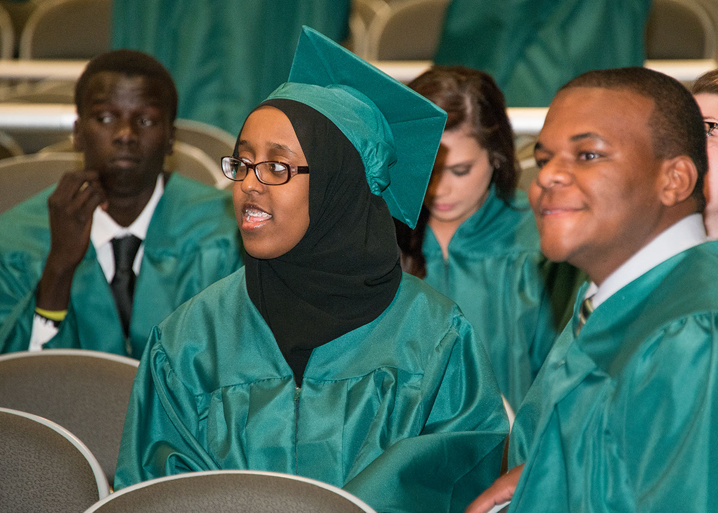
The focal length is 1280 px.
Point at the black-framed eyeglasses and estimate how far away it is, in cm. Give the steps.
Position in the image: (261, 170)
Edges: (222, 167), (307, 172)
Size in pixels = √((307 − 222)² + (172 − 167)²) = 85 px
Actual size ≈ 10.7 cm
Distance from the camera = focal length × actual size ÷ size in pixels = 1280 × 10.7 ÷ 85 = 161.1 cm
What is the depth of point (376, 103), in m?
1.679
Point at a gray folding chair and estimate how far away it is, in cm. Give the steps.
Position in the image: (231, 494)
Edges: (87, 512), (365, 503)
Size in pixels = √((365 − 87)² + (512 − 503)²) = 278 px
Actual size ≈ 29.7 cm
Distance from the camera = focal length × actual size ÷ size in pixels = 1280 × 29.7 ÷ 278 = 136.7 cm
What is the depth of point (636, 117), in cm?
140.5
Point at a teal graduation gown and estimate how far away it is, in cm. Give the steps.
Position in the image: (341, 409)
Edges: (132, 391), (505, 417)
Size in pixels = √((505 − 132)² + (417 − 391)²) = 374 px
Actual size ≈ 46.9 cm
Distance from the camera = focal length × actual size ÷ size in pixels = 1280 × 46.9 ÷ 374 = 160.5 cm
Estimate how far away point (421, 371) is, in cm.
159.9
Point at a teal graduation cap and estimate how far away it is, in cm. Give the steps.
Position in the image: (370, 118)
Edges: (300, 35), (426, 186)
Size in pixels = √((426 − 300)² + (186 − 35)²) = 197 px
Actual size ≈ 25.6 cm
Distance from the camera = focal length × actual size ÷ size in pixels = 1280 × 25.6 ÷ 197 = 166.3 cm
